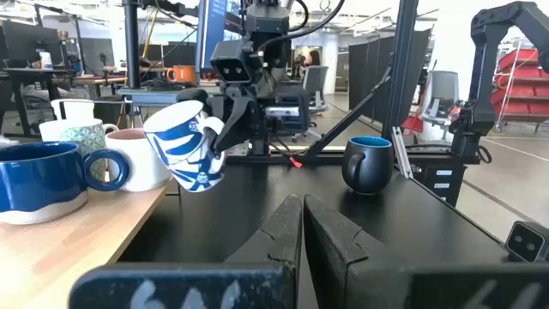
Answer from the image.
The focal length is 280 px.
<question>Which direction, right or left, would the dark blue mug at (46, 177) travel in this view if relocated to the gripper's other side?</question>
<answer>right</answer>
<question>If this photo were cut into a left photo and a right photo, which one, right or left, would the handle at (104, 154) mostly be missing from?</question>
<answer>right</answer>
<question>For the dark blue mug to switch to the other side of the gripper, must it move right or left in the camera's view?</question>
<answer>right</answer>
